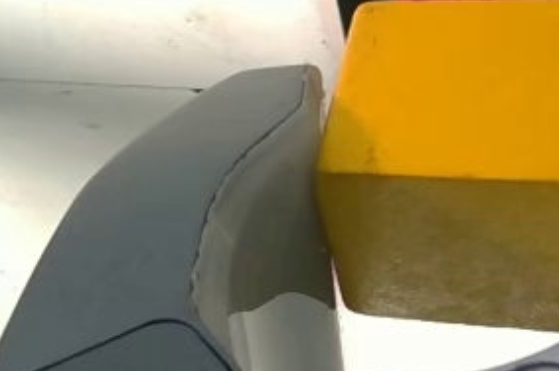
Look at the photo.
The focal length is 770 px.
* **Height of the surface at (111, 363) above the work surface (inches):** 5.2
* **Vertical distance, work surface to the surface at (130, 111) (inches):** 0.0
